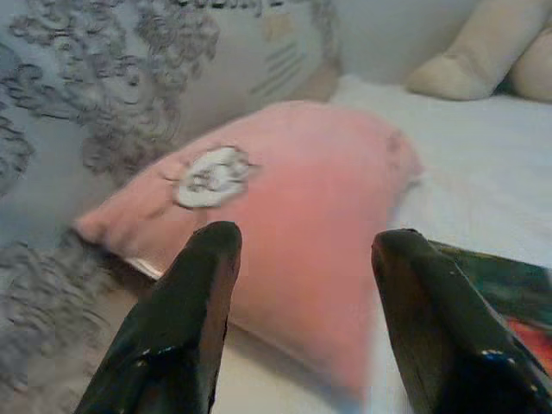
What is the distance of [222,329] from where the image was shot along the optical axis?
78 millimetres

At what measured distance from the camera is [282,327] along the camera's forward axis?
25.6 centimetres

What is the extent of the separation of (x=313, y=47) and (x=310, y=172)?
76.9cm

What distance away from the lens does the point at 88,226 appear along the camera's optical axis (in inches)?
11.62

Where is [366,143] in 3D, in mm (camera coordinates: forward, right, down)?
(372, 96, -68)

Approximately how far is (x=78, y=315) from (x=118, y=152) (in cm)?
14.9

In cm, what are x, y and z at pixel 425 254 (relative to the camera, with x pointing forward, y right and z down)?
(7.9, 3.4, 1.1)

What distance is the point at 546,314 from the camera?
0.306 metres

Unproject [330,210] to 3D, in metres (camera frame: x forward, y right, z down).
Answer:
(0.285, 0.044, 0.003)

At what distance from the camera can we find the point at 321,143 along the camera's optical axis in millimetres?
346

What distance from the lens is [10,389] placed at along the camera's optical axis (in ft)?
0.731

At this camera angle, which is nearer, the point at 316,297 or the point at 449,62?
the point at 316,297

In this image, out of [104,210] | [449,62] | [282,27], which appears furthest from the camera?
[449,62]

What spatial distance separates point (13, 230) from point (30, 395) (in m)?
0.112

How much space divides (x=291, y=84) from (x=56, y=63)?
611 millimetres

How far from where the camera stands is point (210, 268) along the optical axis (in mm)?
72

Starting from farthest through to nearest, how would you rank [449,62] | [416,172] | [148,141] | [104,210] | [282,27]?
1. [449,62]
2. [282,27]
3. [416,172]
4. [148,141]
5. [104,210]

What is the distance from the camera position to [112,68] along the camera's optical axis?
31.7cm

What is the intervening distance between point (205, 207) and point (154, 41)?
0.211m

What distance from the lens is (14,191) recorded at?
0.243 m

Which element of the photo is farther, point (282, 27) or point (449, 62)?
point (449, 62)

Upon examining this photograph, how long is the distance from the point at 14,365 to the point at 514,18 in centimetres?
121.1

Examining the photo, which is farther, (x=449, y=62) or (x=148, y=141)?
(x=449, y=62)
